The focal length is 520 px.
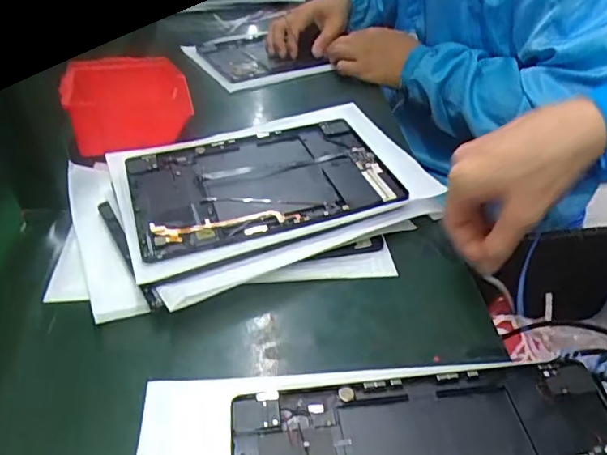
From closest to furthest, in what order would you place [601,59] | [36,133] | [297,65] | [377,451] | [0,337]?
[377,451] < [0,337] < [36,133] < [601,59] < [297,65]

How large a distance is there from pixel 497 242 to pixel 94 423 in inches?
11.75

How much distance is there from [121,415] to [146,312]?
0.079m

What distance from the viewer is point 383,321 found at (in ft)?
1.310

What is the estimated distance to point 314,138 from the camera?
1.805 feet

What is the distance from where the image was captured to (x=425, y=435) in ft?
1.042

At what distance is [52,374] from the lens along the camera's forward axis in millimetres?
349

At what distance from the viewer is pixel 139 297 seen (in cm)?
39.5

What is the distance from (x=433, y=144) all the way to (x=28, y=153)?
1.680 ft

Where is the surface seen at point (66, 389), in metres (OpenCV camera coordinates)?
(-0.155, 0.106, 0.339)

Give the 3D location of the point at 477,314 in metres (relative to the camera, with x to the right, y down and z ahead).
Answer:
(0.135, 0.068, 0.402)

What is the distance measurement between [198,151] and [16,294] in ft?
0.686

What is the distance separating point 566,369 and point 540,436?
57mm

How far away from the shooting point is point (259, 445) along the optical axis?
312 millimetres

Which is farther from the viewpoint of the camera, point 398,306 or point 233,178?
point 233,178

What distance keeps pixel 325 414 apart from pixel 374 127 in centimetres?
33.2

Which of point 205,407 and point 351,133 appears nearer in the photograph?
point 205,407

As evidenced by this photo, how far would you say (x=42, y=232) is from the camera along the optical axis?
0.471 m

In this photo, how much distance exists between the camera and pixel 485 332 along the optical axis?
0.387m

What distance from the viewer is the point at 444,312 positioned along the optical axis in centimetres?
40.6

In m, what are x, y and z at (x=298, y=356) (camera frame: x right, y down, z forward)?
(-0.003, 0.092, 0.366)

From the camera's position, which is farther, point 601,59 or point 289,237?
point 601,59

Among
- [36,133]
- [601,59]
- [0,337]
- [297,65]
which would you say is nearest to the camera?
[0,337]
